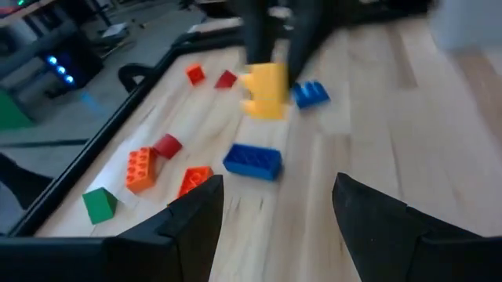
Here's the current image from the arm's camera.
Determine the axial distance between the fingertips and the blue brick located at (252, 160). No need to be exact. The fingertips would draw even with the blue brick located at (252, 160) after a forward move of 176 mm.
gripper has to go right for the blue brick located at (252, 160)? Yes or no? no
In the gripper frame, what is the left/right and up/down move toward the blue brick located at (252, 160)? The sideways and vertical offset from the gripper's axis to the blue brick located at (252, 160) is 11 mm left and 65 mm down.
